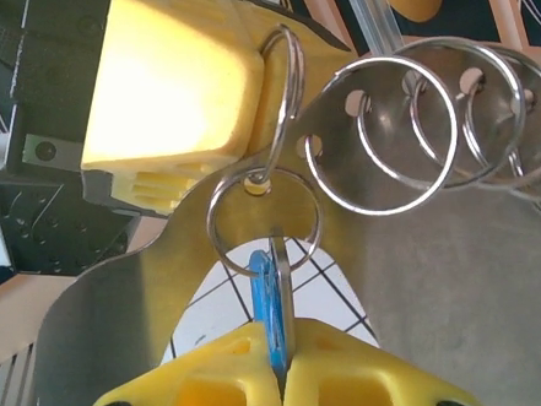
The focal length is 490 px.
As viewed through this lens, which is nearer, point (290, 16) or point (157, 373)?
point (157, 373)

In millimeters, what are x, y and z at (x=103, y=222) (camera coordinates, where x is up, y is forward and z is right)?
(-9, 231, -79)

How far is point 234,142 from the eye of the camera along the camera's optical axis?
0.243 feet

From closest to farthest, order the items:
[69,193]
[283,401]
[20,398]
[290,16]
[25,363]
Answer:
[283,401] → [290,16] → [69,193] → [20,398] → [25,363]

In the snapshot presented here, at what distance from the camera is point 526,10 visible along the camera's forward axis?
0.50 meters

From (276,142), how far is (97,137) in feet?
0.11

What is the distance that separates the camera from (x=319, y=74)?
3.26 inches

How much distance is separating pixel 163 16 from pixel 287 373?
0.198 feet

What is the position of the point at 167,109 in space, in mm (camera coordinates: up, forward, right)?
(15, 79, -17)

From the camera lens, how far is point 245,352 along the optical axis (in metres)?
0.08

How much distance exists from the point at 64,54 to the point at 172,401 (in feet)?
0.35

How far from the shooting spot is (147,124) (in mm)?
81

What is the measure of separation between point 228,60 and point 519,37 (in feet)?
1.85

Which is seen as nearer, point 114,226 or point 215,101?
point 215,101

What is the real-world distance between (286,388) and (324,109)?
46 mm

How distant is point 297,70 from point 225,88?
1.2cm

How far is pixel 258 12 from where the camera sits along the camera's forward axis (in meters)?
0.11

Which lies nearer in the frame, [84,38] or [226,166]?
[226,166]

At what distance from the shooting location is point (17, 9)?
18.9 centimetres

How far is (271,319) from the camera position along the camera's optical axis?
7.9cm

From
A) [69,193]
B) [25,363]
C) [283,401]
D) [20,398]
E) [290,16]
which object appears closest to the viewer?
[283,401]

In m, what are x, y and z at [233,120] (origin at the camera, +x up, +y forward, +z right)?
(0.013, 0.073, -0.006)

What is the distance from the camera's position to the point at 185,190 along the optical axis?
0.10 metres
